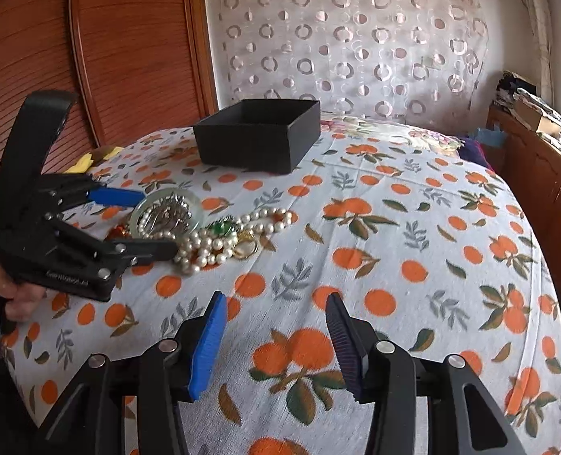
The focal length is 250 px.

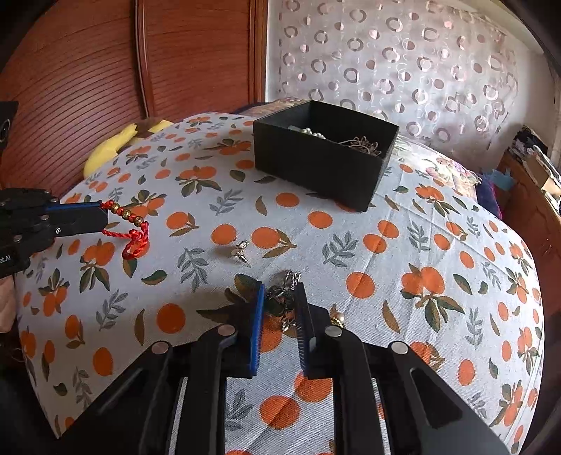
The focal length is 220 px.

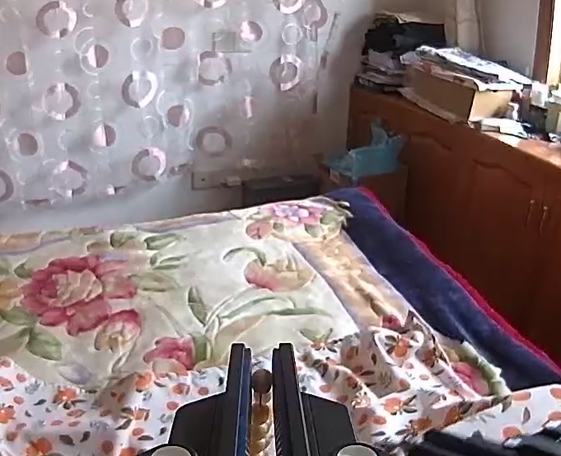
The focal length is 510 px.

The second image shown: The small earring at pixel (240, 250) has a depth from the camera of 149mm.
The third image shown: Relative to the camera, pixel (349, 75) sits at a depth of 2264mm.
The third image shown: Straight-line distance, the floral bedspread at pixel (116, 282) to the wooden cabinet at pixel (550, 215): 1261mm.
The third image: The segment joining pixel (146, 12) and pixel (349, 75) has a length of 967mm.
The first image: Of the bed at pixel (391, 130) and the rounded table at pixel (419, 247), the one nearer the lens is the rounded table.
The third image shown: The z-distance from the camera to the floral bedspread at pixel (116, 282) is 1106mm.
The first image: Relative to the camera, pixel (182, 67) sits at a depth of 1058mm.
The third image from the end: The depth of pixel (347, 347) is 82mm.
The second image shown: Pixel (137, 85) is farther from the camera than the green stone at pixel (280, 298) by 427mm.
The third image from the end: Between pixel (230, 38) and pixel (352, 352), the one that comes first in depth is pixel (352, 352).
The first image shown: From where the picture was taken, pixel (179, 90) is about 1108mm away.
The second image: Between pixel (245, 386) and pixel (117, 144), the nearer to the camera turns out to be pixel (245, 386).
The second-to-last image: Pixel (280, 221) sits 177mm from the camera.
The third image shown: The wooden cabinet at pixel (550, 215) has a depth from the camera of 1414mm.
